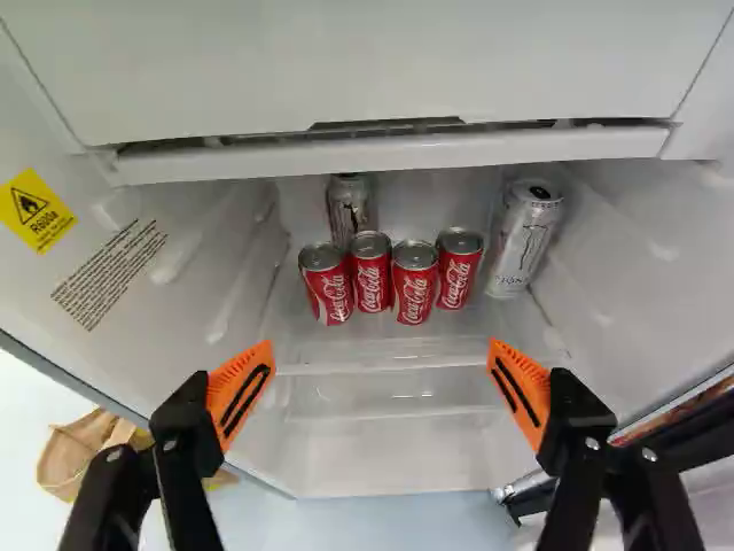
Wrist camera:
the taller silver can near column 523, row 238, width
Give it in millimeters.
54 millimeters

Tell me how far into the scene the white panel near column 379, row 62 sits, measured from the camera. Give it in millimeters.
124 millimeters

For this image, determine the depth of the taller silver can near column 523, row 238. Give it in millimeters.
310 millimeters

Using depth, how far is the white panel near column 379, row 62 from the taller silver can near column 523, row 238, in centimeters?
25.3 centimeters

